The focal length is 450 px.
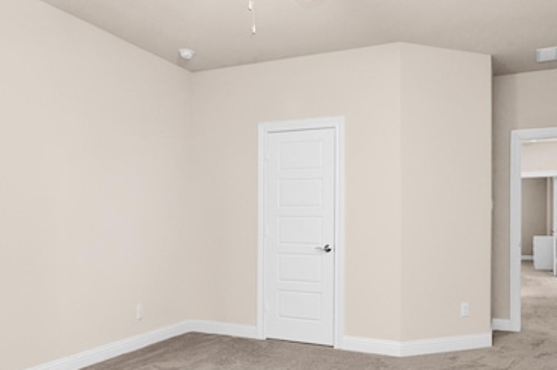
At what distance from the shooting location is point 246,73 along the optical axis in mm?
4787

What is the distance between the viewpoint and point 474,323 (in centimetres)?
393

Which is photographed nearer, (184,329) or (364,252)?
(364,252)

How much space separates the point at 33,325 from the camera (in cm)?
341

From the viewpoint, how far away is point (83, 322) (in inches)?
149

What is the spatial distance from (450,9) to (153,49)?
8.85ft

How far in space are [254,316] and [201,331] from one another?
25.9 inches

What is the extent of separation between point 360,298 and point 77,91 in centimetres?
295

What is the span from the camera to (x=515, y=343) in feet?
13.1

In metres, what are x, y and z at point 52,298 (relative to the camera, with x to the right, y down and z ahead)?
(-1.70, 0.88, 3.55)

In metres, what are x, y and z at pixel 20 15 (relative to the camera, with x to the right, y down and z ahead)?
(-1.79, -1.17, 3.52)

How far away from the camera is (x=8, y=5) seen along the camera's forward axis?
3452mm

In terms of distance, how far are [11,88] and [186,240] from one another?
2.11 metres

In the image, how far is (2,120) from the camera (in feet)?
11.0

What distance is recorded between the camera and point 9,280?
3293 mm

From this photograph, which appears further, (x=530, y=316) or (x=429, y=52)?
(x=530, y=316)

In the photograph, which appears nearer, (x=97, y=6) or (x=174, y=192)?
(x=97, y=6)

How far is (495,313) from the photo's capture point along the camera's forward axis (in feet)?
14.8

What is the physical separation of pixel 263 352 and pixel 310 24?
113 inches

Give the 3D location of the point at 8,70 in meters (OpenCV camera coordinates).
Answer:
(-1.84, -0.77, 3.43)

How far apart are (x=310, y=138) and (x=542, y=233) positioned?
9.95 m
